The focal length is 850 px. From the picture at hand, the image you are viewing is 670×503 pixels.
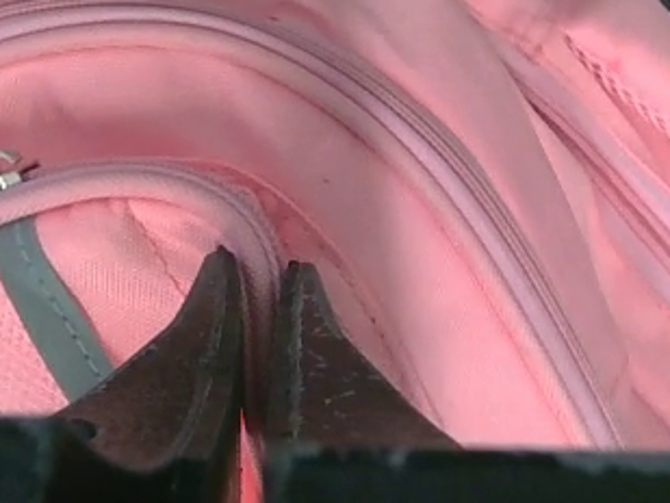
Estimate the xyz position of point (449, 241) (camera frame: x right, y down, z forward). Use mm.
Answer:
(22, -2, 164)

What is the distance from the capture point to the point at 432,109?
170 mm

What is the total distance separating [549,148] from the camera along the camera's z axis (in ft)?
0.646

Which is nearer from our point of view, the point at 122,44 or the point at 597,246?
the point at 122,44

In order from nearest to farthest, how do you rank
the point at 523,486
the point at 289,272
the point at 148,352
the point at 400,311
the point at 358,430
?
the point at 523,486 < the point at 358,430 < the point at 148,352 < the point at 289,272 < the point at 400,311

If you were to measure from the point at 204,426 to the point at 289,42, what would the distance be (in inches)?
3.95

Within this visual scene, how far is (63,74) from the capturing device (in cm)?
16.8

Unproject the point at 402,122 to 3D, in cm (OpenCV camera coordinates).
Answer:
(1.3, -2.5, 16.2)

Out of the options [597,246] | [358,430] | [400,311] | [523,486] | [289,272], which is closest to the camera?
[523,486]

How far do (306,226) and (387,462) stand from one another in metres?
0.124

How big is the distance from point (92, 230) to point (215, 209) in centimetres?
2.3

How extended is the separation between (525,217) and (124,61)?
0.284ft

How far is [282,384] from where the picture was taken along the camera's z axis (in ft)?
0.302

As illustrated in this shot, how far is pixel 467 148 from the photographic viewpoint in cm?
16.9

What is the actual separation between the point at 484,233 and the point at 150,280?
6.3cm

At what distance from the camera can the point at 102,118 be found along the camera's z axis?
0.544 ft

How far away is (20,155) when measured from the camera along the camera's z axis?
0.168 meters

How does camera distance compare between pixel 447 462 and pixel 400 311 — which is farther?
pixel 400 311

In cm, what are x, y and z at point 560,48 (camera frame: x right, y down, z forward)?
(5.5, -5.0, 20.6)

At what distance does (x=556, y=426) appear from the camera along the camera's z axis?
0.172 metres

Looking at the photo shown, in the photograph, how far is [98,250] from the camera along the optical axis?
0.150 metres

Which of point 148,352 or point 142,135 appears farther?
point 142,135

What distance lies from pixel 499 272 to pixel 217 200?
56 millimetres
